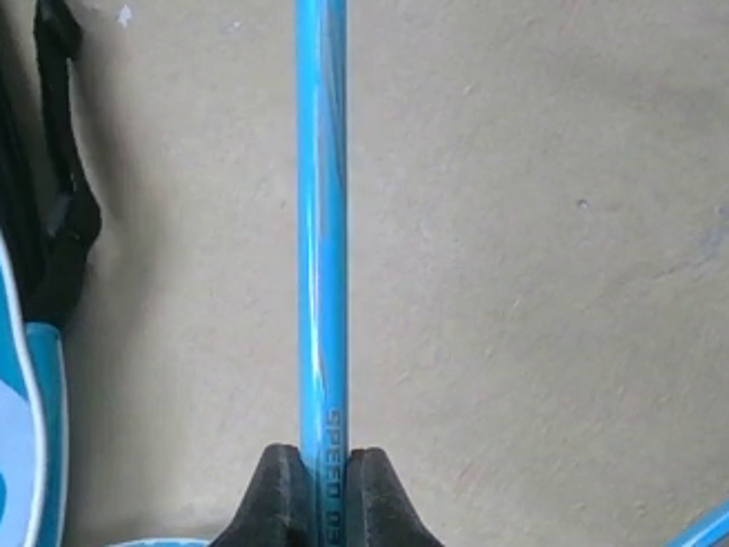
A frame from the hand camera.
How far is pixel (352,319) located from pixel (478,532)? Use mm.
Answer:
68
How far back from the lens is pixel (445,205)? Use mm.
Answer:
267
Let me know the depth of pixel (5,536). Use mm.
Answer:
259
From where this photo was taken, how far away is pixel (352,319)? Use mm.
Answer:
271
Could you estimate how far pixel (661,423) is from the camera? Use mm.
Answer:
243
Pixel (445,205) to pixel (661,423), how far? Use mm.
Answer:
81
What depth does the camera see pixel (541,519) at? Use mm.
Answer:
249
